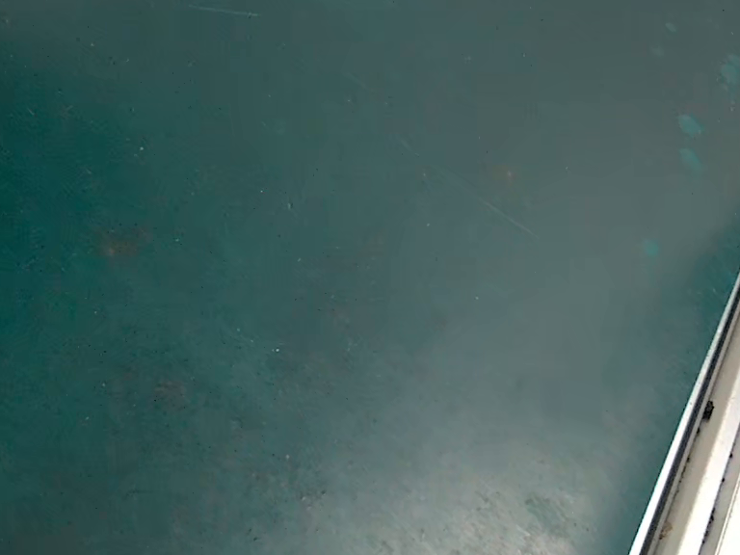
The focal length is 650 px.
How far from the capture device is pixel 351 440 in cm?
26.6

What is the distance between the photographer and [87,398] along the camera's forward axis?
237mm

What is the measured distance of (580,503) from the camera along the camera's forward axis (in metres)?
0.293

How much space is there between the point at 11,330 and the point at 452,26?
0.296 m

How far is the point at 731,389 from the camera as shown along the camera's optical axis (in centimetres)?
35.5

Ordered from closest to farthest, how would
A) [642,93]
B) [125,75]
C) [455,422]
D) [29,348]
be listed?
[29,348]
[455,422]
[125,75]
[642,93]

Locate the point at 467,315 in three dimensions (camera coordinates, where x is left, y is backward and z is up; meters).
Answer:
(-0.047, -0.318, -0.019)

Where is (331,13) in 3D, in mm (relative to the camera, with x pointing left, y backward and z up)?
(22, -377, 134)

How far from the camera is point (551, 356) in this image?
324 mm

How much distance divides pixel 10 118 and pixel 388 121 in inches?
7.12

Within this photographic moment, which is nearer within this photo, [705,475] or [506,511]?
[506,511]

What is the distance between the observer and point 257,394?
0.261m

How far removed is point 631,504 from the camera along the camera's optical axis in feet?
0.993

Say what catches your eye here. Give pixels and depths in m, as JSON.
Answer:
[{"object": "green mat", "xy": [129, 296], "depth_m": 0.261}]

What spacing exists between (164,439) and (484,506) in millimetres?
138

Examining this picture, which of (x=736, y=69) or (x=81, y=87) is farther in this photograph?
(x=736, y=69)

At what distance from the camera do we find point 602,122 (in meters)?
0.420

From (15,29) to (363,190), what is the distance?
172 mm
